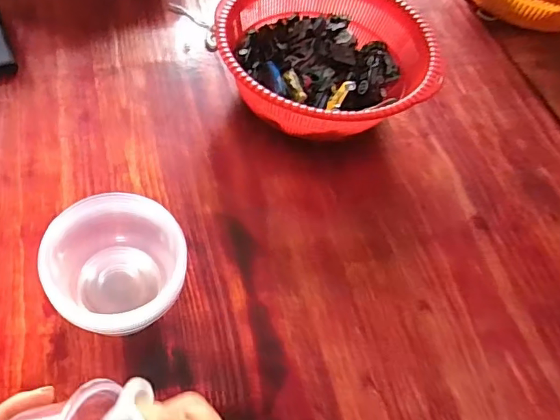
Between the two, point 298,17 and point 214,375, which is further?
point 298,17

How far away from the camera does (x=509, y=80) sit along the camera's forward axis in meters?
0.719

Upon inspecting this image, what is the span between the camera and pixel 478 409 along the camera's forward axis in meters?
0.463

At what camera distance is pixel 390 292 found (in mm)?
507

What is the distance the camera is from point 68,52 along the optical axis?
2.011ft

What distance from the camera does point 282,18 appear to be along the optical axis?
63.3cm

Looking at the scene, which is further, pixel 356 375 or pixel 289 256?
pixel 289 256

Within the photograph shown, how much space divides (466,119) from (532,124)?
0.253ft

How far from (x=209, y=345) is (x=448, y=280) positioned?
246mm

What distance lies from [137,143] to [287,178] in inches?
6.80

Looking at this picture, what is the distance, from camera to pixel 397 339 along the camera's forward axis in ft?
1.580

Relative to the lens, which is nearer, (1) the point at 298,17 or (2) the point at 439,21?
(1) the point at 298,17

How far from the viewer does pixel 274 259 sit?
50.1 centimetres

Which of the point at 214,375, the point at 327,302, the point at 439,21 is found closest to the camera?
the point at 214,375

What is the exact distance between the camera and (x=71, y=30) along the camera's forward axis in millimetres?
644

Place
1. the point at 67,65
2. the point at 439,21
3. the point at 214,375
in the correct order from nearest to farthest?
the point at 214,375, the point at 67,65, the point at 439,21

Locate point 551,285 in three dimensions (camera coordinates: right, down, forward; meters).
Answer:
(0.259, 0.075, 0.548)

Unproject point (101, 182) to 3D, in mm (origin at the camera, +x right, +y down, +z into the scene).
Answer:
(-190, -29, 510)

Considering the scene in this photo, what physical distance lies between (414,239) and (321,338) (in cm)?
15.6

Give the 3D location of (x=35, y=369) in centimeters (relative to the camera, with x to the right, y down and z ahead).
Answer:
(-20.9, 13.6, 39.5)

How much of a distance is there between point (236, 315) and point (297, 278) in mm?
74

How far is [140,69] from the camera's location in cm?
61.4

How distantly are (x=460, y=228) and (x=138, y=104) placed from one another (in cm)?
38.0
